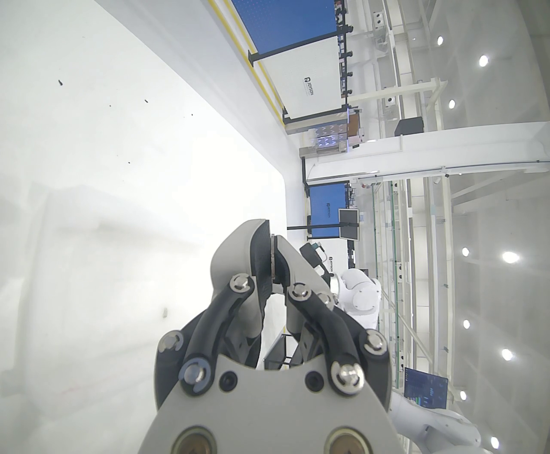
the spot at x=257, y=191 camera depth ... 580 millimeters.
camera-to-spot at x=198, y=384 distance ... 57 millimeters.
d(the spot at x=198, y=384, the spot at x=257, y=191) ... 550 millimeters.
